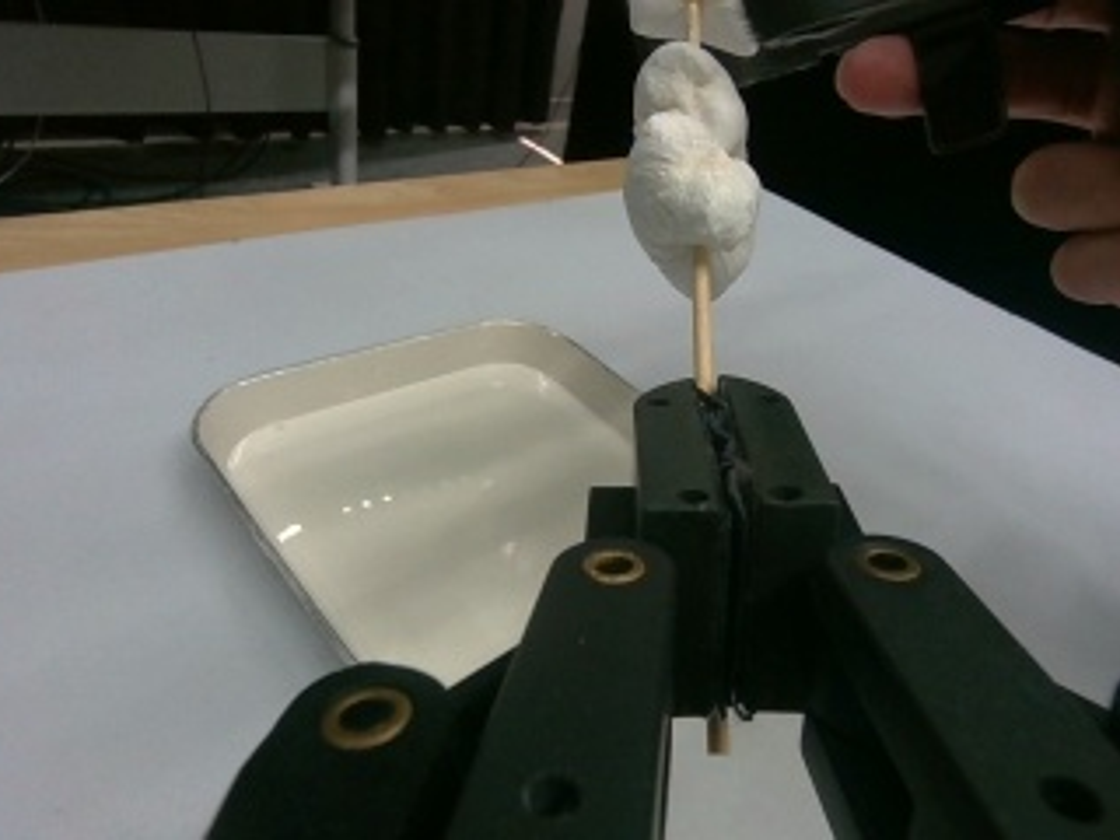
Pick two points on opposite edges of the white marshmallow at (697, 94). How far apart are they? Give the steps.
Real size ≈ 2.4 cm
Endpoints: (639, 74), (744, 111)
Size in the image = √((744 − 639)² + (111 − 74)²) = 111 px
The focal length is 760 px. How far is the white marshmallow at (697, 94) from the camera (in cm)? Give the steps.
Depth = focal length × real size ÷ size in the image = 760 × 2.4 ÷ 111 = 16.4 cm
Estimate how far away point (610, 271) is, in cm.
43.3
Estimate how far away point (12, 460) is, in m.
0.233
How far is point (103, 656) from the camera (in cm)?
19.0
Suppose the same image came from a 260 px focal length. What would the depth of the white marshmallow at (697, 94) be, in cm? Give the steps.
Depth = focal length × real size ÷ size in the image = 260 × 2.4 ÷ 111 = 5.6 cm
